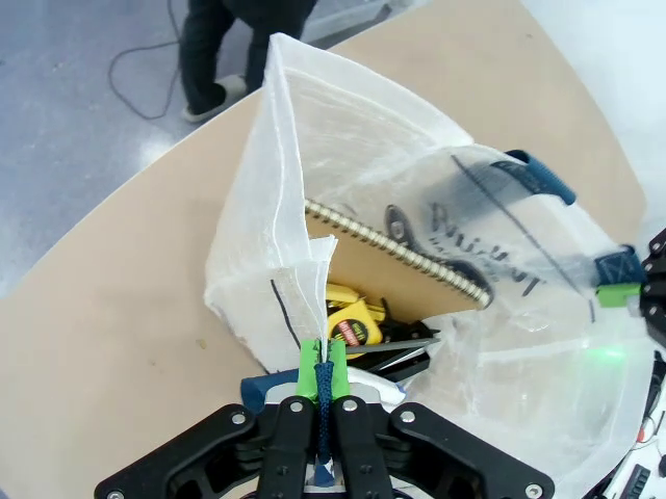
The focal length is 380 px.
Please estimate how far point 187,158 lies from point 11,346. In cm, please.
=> 30.5
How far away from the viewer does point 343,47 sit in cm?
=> 45.3
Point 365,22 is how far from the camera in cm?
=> 141.7
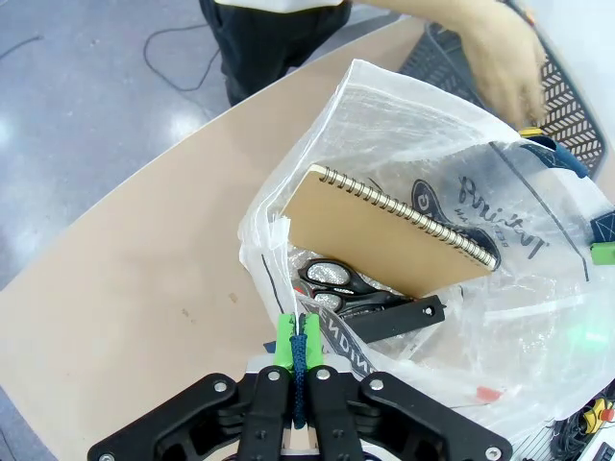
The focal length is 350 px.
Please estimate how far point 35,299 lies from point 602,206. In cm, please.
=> 60.0
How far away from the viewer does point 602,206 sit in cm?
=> 19.6
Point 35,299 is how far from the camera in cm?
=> 34.3
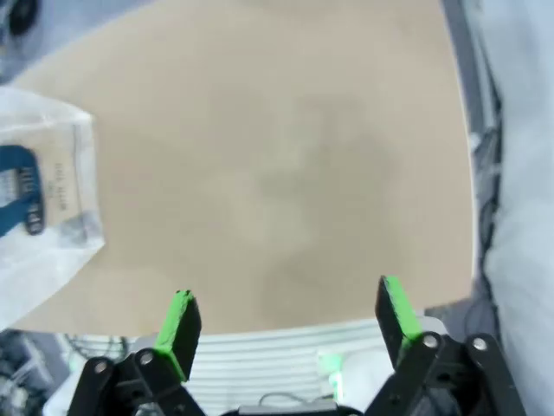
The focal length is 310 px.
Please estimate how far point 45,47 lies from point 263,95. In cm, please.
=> 177.6
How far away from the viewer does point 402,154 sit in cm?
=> 43.4
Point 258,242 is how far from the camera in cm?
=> 47.1
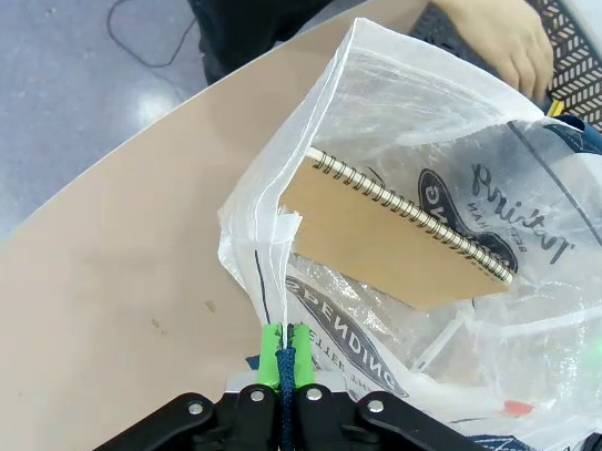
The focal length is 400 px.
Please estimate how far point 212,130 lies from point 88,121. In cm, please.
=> 103.5
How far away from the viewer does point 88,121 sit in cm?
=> 119.3
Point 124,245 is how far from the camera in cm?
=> 37.8
